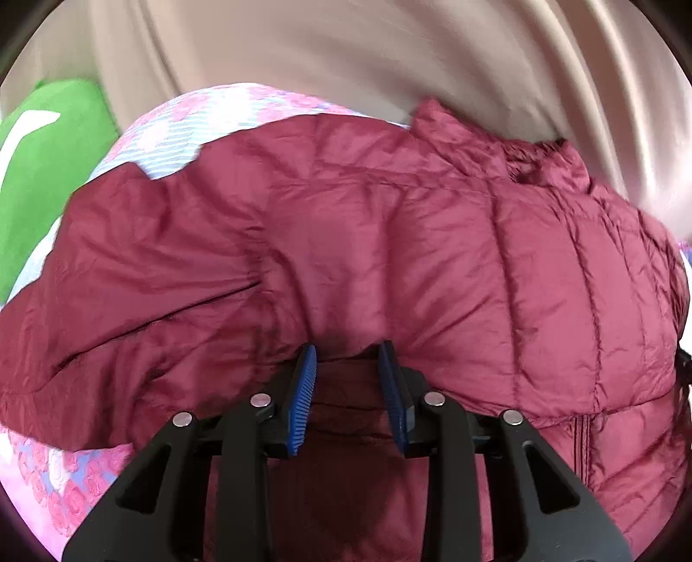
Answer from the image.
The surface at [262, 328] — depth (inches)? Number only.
5
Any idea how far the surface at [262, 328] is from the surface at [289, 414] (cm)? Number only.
6
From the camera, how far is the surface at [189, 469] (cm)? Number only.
5
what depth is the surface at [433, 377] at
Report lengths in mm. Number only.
114
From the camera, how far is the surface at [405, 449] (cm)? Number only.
7
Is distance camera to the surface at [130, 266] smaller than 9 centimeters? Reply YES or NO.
NO.
